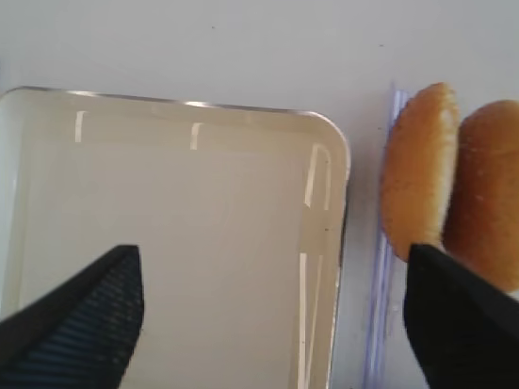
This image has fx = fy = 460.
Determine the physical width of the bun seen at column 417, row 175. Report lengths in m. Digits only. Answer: 0.032
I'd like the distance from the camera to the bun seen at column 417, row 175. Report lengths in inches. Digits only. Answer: 7.7
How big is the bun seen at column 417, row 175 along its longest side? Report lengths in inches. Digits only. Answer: 3.2
